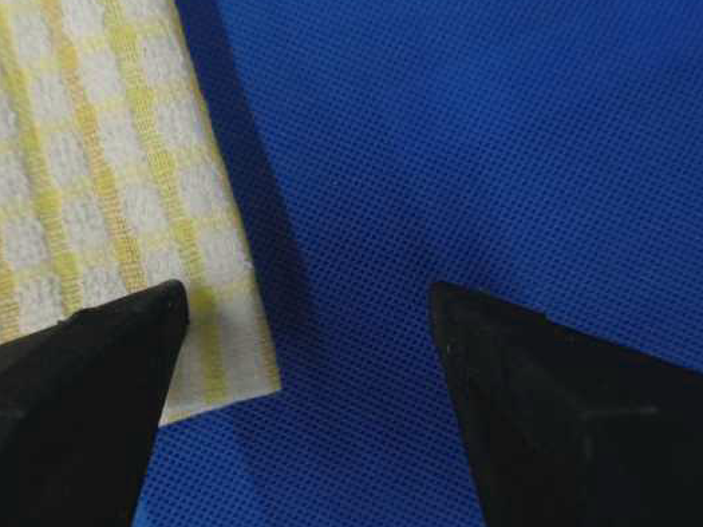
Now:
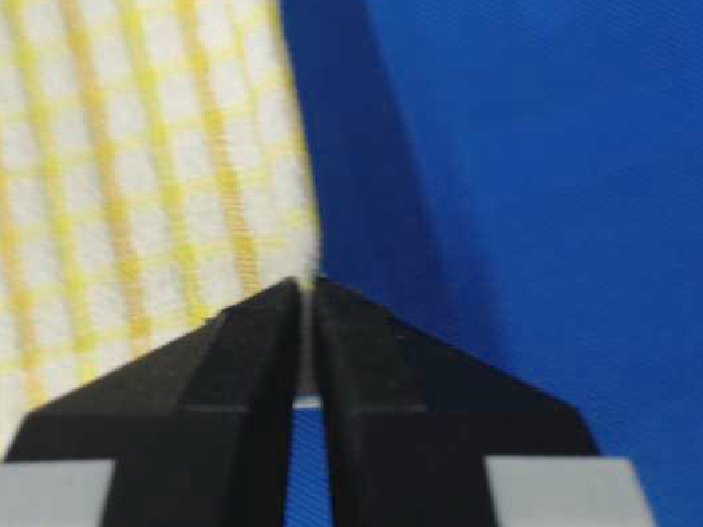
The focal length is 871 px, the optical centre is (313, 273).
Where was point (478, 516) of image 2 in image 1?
on the gripper
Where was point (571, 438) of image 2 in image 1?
on the gripper
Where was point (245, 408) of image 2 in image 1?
on the gripper
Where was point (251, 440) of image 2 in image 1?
on the gripper
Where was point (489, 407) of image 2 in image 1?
on the gripper
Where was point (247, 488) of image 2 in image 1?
on the gripper
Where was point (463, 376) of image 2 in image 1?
on the gripper
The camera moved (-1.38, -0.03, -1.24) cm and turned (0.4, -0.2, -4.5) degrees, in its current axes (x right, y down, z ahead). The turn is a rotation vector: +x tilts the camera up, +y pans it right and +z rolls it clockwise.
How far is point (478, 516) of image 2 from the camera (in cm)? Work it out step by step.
Same point in image 1: it moves with the camera, so can't triangulate
Estimated depth: about 7.8 cm
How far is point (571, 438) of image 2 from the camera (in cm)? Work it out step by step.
Same point in image 1: it moves with the camera, so can't triangulate
Estimated depth: about 8.3 cm
